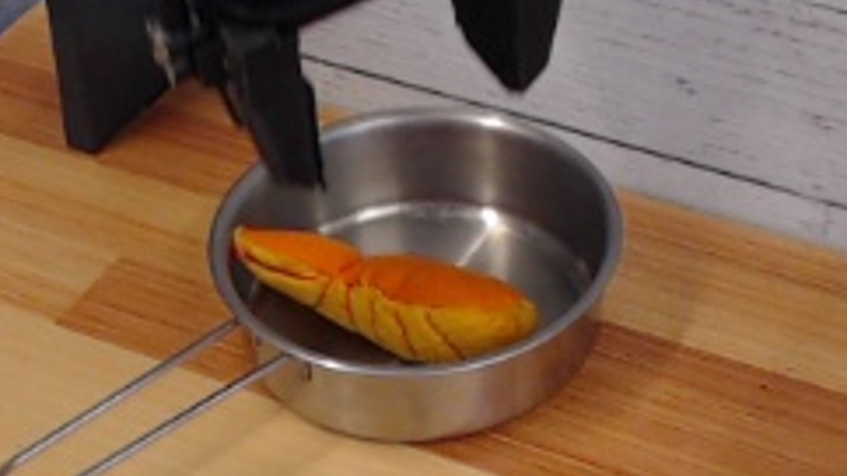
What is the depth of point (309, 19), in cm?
43.9
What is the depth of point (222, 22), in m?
0.424
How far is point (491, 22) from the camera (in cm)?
47.5
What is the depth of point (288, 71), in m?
0.434
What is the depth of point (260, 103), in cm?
43.6
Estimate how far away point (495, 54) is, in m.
0.482
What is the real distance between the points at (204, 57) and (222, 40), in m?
0.009
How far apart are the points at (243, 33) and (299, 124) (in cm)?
3.0
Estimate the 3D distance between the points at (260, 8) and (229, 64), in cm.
1.3
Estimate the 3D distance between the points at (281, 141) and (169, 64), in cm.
3.2
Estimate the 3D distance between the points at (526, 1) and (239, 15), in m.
0.067
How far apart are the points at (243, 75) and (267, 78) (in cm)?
0.6
